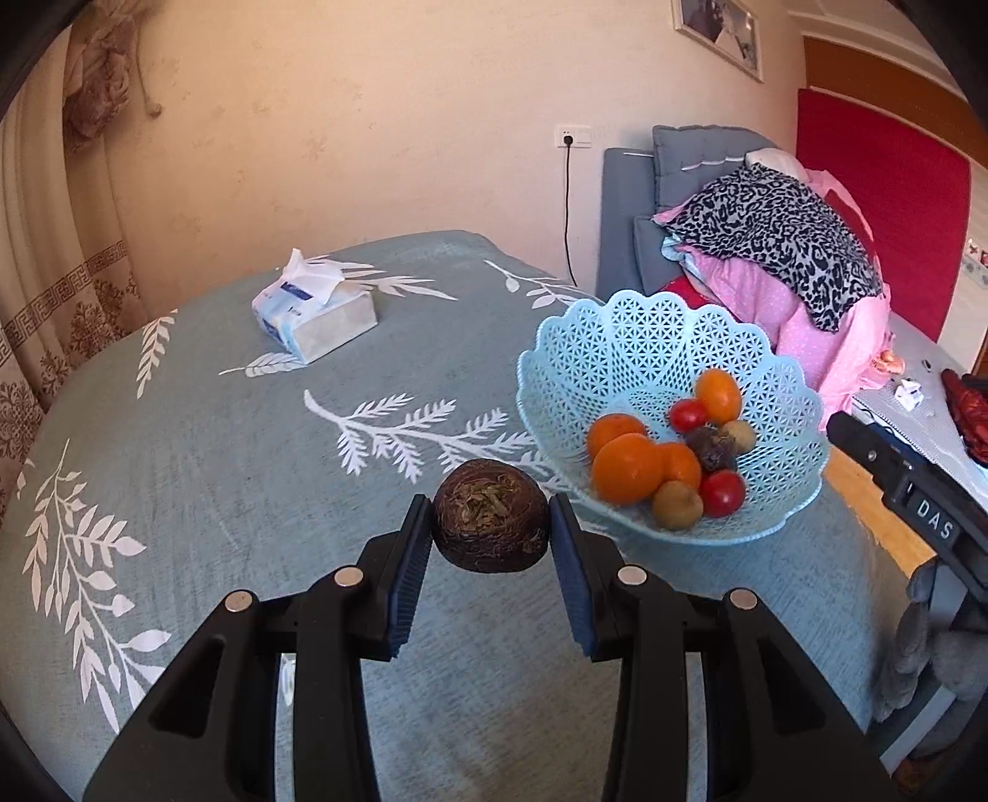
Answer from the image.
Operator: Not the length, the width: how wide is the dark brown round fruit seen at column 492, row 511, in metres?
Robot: approx. 0.034 m
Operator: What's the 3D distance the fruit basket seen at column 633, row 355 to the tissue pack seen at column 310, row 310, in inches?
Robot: approx. 11.4 in
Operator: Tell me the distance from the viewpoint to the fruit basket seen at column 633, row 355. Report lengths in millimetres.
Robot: approx. 295 mm
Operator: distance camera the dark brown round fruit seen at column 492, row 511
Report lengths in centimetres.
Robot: approx. 10.8 cm
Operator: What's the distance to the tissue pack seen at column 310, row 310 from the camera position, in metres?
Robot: approx. 0.318 m
